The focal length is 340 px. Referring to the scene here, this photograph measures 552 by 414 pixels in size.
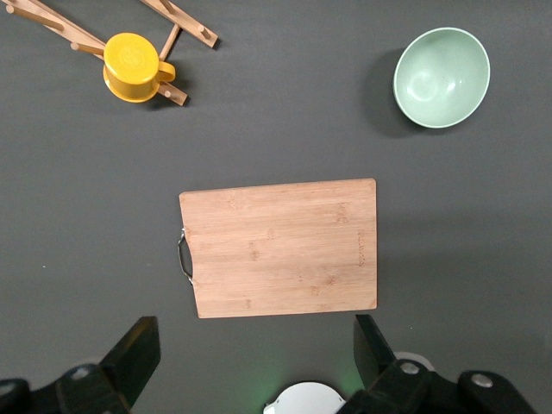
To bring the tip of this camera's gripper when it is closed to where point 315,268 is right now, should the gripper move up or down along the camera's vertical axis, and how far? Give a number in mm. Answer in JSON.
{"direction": "down", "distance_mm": 41}

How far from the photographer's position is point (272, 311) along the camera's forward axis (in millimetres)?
619

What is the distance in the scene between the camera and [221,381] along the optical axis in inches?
26.29

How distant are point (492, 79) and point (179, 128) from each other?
0.507 meters

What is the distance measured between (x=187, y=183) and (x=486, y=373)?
1.742 ft

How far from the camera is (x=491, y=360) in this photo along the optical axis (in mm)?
639

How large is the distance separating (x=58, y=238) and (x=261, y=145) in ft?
1.345

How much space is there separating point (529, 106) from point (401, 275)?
343 mm

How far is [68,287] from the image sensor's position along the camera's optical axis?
62.8 cm

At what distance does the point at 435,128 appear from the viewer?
542mm

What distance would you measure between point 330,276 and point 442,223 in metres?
0.214

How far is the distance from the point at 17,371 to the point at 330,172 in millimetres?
740

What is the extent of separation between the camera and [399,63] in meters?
0.481

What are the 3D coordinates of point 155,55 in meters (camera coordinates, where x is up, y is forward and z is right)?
(0.206, 0.440, -0.163)

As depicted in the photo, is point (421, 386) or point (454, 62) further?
point (454, 62)

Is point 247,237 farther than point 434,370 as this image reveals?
No

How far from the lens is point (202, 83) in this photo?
536 mm

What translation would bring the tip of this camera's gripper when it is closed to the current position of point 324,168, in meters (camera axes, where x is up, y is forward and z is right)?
(0.133, 0.398, 0.088)

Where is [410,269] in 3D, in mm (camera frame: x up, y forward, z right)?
(-106, 599, 238)

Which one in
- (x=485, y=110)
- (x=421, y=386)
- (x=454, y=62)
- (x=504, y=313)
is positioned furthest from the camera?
(x=504, y=313)

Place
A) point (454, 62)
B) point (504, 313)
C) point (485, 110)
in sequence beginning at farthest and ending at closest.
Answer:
1. point (504, 313)
2. point (485, 110)
3. point (454, 62)

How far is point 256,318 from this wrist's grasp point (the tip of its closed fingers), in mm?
490

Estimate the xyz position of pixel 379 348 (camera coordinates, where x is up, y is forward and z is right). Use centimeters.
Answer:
(-5.0, 12.0, 3.6)

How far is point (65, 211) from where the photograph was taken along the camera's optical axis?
1.946 feet

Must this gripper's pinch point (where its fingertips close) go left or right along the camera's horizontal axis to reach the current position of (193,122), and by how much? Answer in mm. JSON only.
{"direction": "left", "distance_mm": 130}

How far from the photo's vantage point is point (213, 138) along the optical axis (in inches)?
21.88

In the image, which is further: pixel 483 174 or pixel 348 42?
pixel 483 174
